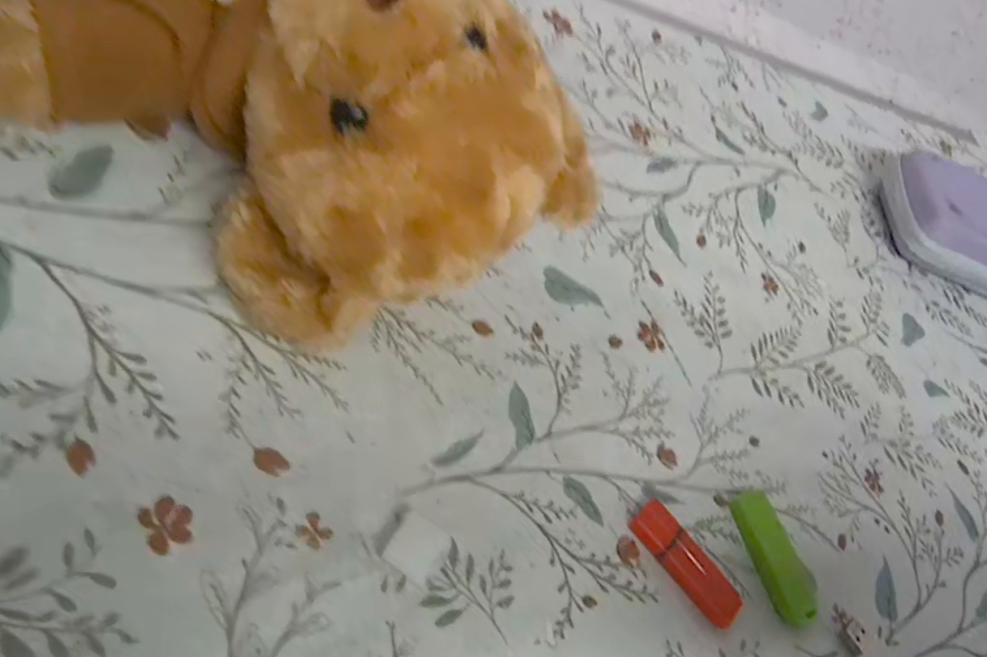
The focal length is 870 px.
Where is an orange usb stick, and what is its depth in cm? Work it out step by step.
Position in the image: (660, 531)
Endpoints: (641, 508), (734, 618)
Apparent size = sqrt((734 - 641)^2 + (618 - 508)^2) = 144 px
Actual size: about 5.5 cm
Depth = focal length * actual size / apparent size = 870 * 5.5 / 144 = 33.2 cm
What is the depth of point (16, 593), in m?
0.241
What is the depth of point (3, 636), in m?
0.235
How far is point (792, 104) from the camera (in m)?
0.577
